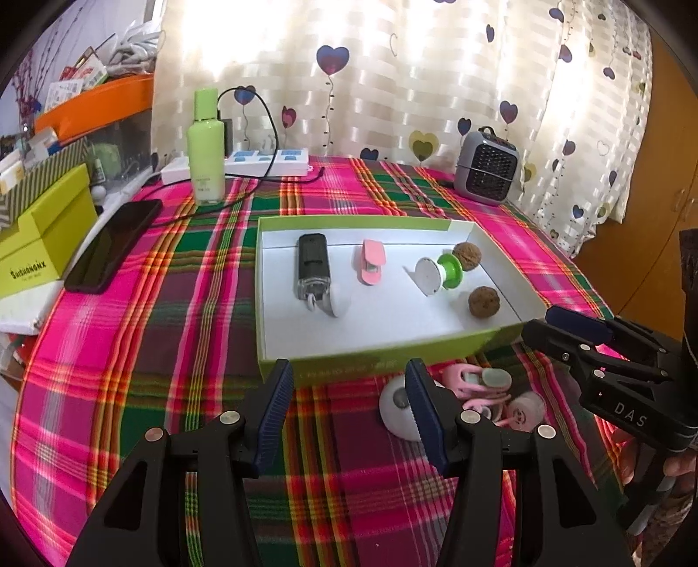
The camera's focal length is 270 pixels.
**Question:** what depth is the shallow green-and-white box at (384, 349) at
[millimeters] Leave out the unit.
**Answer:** 147

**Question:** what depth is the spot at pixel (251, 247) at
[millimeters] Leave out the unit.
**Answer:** 245

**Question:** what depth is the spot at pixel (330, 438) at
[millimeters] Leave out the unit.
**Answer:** 141

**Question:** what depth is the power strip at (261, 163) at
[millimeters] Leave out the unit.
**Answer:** 363

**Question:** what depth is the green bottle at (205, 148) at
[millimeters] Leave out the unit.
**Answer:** 249

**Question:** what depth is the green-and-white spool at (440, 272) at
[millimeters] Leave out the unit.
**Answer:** 213

